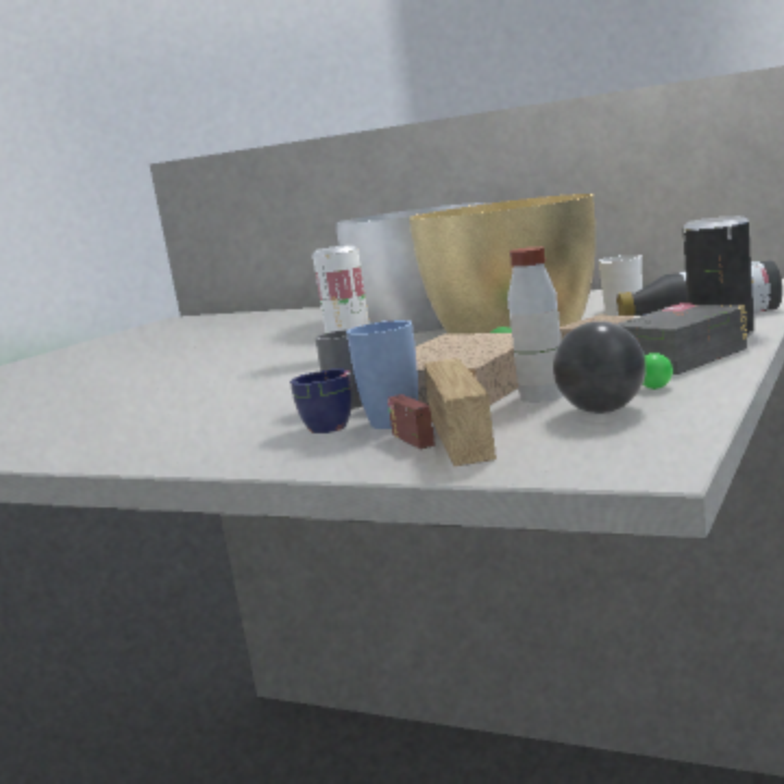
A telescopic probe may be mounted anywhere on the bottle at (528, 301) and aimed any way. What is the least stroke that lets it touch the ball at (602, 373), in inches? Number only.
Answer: 1
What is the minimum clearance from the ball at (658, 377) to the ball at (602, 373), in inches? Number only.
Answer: 1
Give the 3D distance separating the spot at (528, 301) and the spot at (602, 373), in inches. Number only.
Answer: 4
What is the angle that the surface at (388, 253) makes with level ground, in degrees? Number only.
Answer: 87
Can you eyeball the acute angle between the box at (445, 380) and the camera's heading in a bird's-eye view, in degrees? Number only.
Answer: 2
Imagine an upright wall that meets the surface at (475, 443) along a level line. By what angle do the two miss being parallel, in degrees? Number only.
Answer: 0
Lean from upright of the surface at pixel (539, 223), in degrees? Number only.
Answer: 1
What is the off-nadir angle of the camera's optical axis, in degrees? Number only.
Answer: 77
